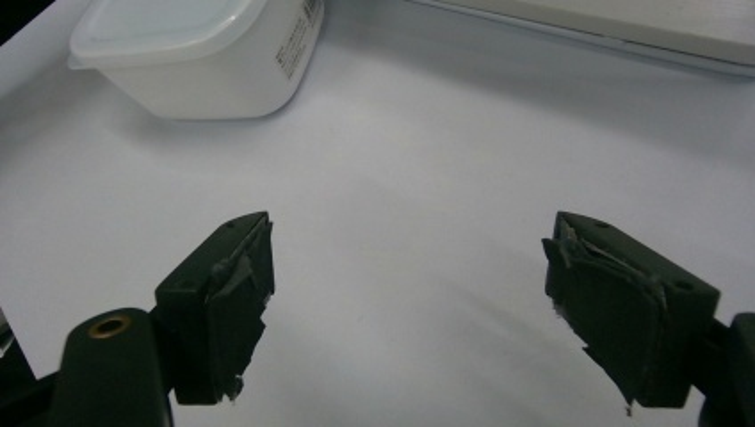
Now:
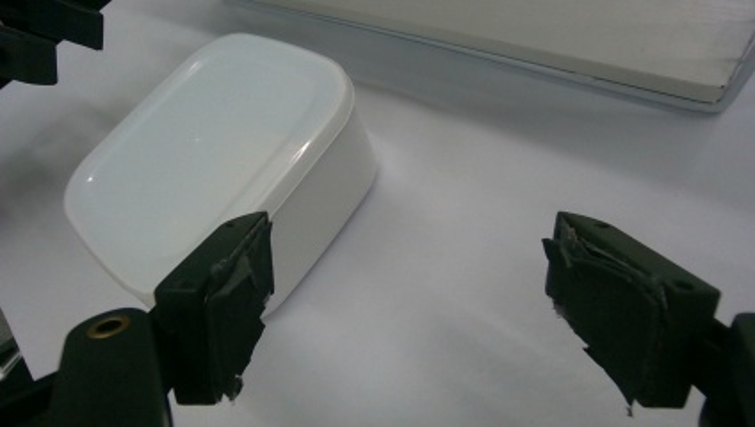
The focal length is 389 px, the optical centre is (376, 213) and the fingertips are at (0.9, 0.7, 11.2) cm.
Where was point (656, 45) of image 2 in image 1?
[694, 3]
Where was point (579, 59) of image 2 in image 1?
[608, 20]
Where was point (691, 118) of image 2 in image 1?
[732, 83]
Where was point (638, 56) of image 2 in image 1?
[674, 15]
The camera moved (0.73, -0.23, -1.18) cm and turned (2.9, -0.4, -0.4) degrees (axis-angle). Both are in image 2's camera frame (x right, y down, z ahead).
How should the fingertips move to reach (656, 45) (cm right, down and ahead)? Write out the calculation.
Match in image 1: (694, 3)
Lens distortion: small
Corrected for the turn = (694, 3) rotated by (-2.9, 0.4, 0.4) degrees = (692, 29)
Shift in x = 692 - 656 = 36 px
Pixels from centre = 692 - 376 = 316 px
Depth = (focal length × move right - pixels from centre × move ahead) / shift = (389 × 0.73 - 316 × (-1.18)) / 36 = (283.97 - (-372.88)) / 36 = 656.85 / 36 = 18.2 cm
Right of the camera ≈ 13.2 cm
Down from the camera ≈ -8.0 cm
Offset = (right, down, depth) - fingertips = (13.2, -8.0, 18.2) - (0.9, 0.7, 11.2) = (12.3, -8.7, 7.0) cm
If I closed now, would that point be between the fingertips? no
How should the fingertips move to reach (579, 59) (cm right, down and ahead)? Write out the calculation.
Match in image 1: (608, 20)
Lens distortion: small
Corrected for the turn = (608, 20) rotated by (-2.9, 0.4, 0.4) degrees = (607, 45)
Shift in x = 607 - 579 = 28 px
Pixels from centre = 607 - 376 = 231 px
Depth = (focal length × move right - pixels from centre × move ahead) / shift = (389 × 0.73 - 231 × (-1.18)) / 28 = (283.97 - (-272.58)) / 28 = 556.55 / 28 = 19.9 cm
Right of the camera ≈ 10.5 cm
Down from the camera ≈ -8.0 cm
Offset = (right, down, depth) - fingertips = (10.5, -8.0, 19.9) - (0.9, 0.7, 11.2) = (9.6, -8.7, 8.7) cm
If I closed now, would that point be between the fingertips? no
